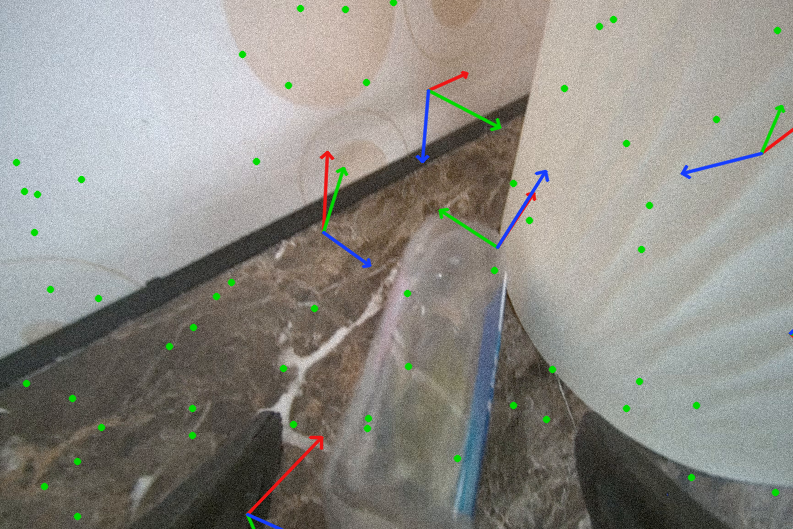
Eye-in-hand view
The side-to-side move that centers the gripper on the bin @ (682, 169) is 5.7 centimeters right.
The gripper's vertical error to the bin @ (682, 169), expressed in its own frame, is 7.3 centimeters up.
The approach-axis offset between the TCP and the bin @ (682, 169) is 0.7 centimeters.
